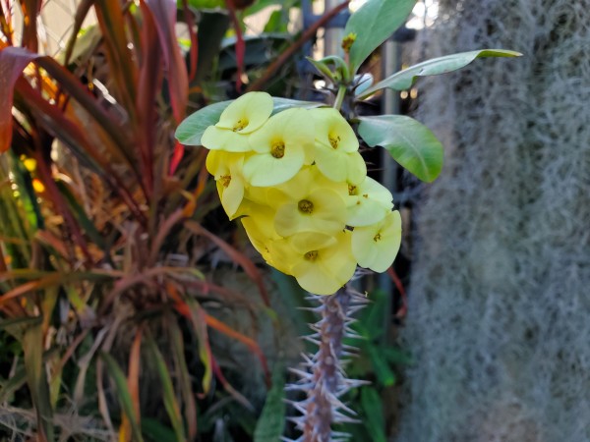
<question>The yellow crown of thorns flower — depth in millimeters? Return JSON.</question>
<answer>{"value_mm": 325}</answer>
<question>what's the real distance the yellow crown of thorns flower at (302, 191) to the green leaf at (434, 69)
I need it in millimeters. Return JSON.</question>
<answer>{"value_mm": 101}</answer>
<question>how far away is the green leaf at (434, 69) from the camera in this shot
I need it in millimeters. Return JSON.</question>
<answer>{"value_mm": 361}</answer>
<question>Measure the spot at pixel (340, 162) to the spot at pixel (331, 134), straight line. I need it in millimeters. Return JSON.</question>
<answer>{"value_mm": 18}</answer>
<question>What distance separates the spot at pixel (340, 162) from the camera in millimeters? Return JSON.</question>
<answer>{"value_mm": 327}</answer>
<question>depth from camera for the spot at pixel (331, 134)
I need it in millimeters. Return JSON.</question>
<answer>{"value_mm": 336}</answer>
